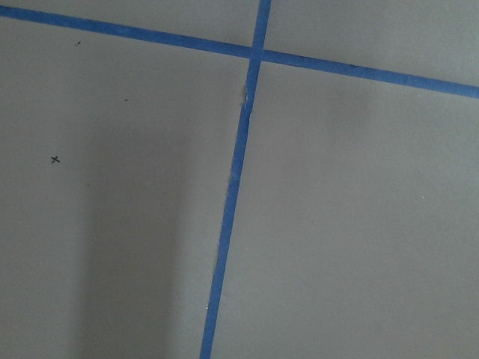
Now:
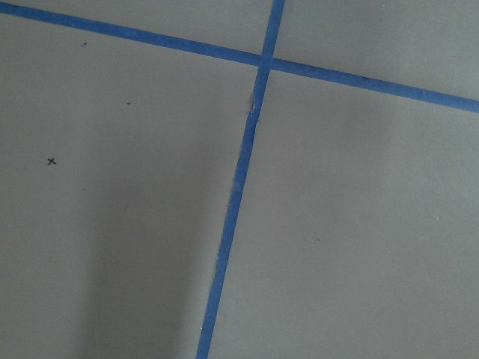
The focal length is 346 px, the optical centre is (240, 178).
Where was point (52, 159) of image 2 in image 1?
[56, 157]
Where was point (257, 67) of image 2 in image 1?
[248, 60]
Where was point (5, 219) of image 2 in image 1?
[15, 216]
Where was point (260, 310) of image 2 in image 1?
[261, 288]
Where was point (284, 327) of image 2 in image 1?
[283, 303]
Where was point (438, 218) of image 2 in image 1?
[423, 197]
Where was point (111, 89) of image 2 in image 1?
[108, 87]
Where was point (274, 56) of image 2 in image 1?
[264, 48]
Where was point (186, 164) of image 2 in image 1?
[185, 156]
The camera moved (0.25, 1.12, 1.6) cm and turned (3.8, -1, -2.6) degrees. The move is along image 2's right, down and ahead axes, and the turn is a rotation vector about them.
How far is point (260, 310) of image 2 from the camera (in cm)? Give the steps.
In image 1: (261, 288)
Lens distortion: small
With the camera's turn undone = (261, 288) rotated by (-3.8, 1, 2.6) degrees = (262, 315)
Disparity in y = 315 - 310 = 5 px, too small to triangulate
Estimated depth ≈ 31.0 cm
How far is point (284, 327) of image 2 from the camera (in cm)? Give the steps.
In image 1: (283, 303)
Lens distortion: small
With the camera's turn undone = (283, 303) rotated by (-3.8, 1, 2.6) degrees = (284, 332)
Disparity in y = 332 - 327 = 5 px, too small to triangulate
Estimated depth ≈ 31.1 cm
